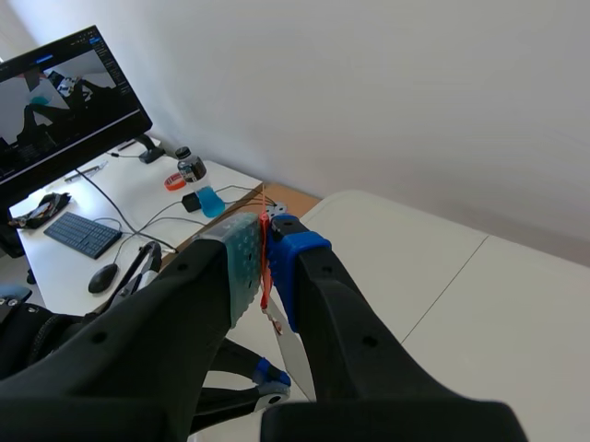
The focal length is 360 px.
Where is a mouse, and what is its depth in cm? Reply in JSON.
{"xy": [103, 278], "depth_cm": 97.6}
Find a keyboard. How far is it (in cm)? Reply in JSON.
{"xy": [76, 232], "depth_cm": 123.1}
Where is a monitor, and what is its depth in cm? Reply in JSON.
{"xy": [70, 106], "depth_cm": 117.9}
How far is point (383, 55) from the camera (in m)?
0.601
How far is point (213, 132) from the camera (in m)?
1.253
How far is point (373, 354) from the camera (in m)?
0.062
